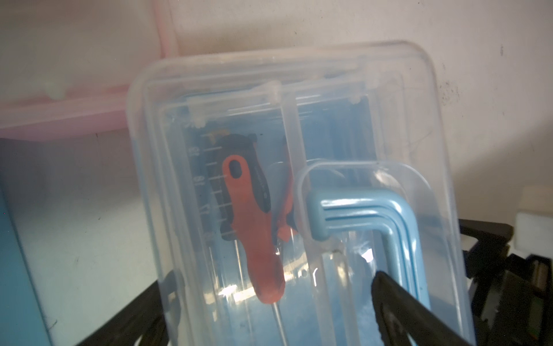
**Question:** How far off is point column 311, row 31 from whoever took this picture (inches)? No need to be exact. Answer in JSON.
**Answer:** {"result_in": 8}

**Question:** How far off is point column 238, row 24 from whoever took this picture (inches)? No need to be exact. Answer in JSON.
**Answer:** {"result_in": 8}

**Question:** Where along the depth axis is point column 236, row 46, counting from the camera (inches)? No need to be exact. Answer in JSON.
**Answer:** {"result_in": 8}

**Question:** In this picture, how far from the camera is point column 456, row 28 (inches)? No need to be exact. Answer in JSON.
**Answer:** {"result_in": 10}

